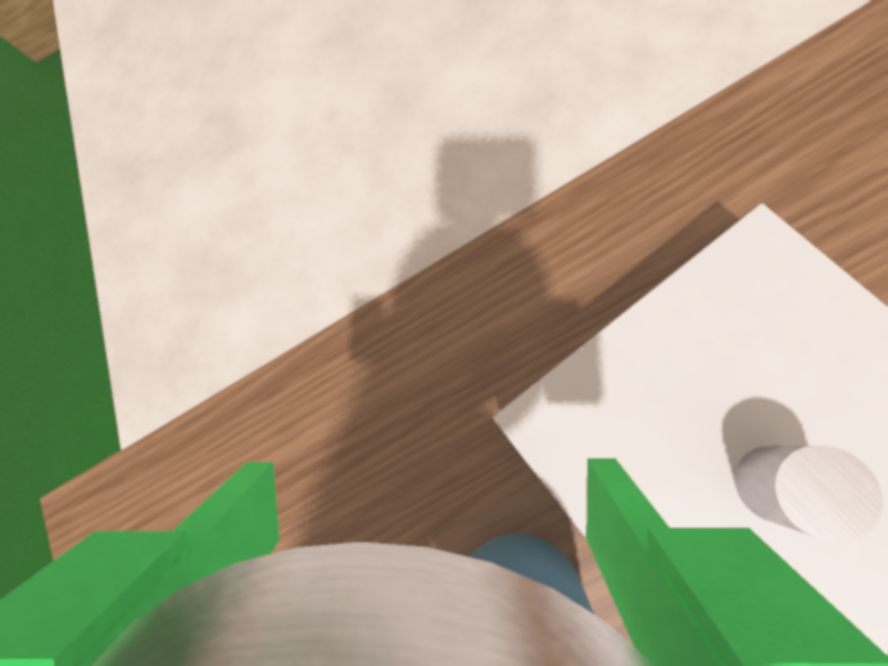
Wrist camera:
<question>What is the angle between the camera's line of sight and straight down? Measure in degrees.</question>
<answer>18°</answer>
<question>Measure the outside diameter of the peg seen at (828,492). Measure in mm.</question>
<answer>29 millimetres</answer>
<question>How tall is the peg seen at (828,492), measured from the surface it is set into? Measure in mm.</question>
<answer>38 millimetres</answer>
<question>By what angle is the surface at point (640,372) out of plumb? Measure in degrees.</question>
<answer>90°</answer>
